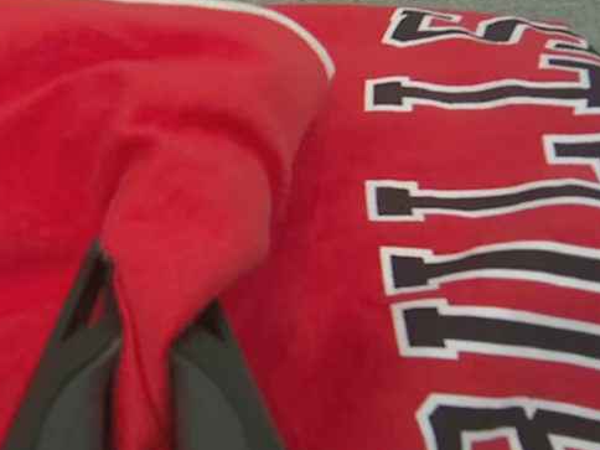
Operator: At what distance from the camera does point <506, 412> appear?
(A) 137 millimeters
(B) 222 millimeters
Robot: A
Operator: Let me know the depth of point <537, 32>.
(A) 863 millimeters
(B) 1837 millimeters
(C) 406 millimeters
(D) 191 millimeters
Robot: D
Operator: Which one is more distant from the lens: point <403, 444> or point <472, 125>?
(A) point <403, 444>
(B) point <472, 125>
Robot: B
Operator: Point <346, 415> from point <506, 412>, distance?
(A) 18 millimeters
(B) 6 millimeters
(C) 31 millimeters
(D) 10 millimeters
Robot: C
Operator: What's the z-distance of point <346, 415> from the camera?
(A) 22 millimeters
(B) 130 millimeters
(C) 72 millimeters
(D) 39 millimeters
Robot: B
